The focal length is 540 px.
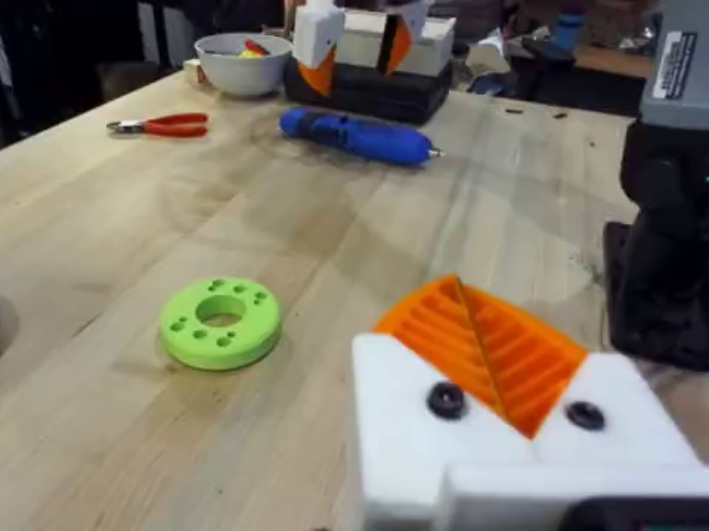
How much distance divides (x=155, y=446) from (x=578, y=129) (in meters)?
0.745

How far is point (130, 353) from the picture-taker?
383 millimetres

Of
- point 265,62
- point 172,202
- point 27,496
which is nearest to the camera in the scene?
point 27,496

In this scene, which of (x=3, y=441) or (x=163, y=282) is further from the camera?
(x=163, y=282)

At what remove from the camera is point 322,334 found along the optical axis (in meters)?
0.415

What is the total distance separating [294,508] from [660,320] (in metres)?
0.319

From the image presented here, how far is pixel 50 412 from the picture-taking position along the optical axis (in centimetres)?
33.5

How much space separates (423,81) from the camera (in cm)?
77.7

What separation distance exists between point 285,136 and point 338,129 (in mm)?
94

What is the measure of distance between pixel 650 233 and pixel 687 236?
27mm

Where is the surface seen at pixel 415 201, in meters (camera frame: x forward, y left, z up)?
(0.602, -0.068, 0.071)

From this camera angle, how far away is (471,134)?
78.0cm

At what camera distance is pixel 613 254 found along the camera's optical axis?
1.702ft

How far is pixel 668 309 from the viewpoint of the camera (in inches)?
17.50

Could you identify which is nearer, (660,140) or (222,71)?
(660,140)

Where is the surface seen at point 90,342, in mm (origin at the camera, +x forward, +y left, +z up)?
(388, 195, -57)

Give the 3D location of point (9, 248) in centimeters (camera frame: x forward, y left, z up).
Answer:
(47.9, 31.7, 1.6)

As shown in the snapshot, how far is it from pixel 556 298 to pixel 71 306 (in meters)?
0.405

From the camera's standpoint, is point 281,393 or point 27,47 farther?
point 27,47

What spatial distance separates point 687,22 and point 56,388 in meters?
0.480

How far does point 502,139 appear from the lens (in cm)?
77.1

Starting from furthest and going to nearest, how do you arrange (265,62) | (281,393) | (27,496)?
1. (265,62)
2. (281,393)
3. (27,496)

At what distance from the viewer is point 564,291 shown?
486mm
